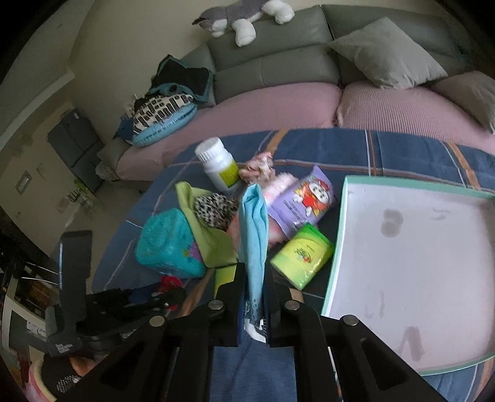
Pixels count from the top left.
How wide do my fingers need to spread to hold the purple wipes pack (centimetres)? 5.5 cm
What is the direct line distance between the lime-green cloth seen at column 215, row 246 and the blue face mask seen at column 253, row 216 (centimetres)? 14.3 cm
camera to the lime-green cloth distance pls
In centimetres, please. 25.3 cm
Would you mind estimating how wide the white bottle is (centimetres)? 5.5 cm
